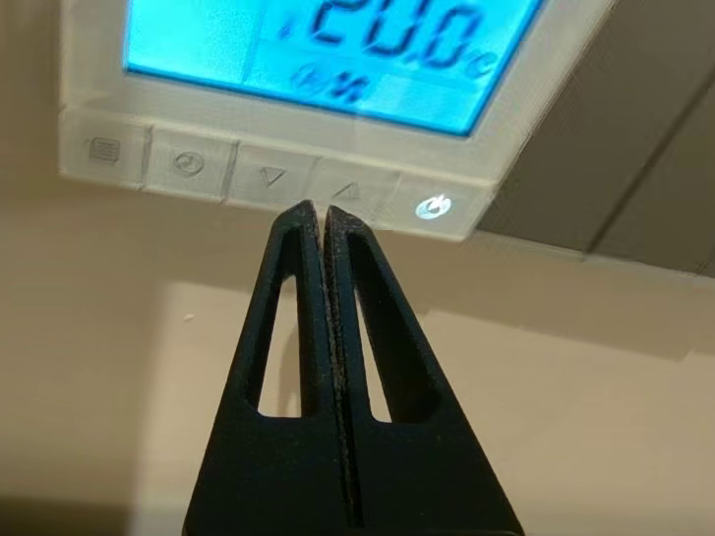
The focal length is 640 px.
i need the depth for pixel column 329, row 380 89 mm
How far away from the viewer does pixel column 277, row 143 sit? 118 mm
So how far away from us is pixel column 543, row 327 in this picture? 196 mm
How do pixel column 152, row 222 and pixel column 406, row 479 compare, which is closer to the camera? Pixel column 406, row 479
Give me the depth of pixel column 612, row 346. 208 mm
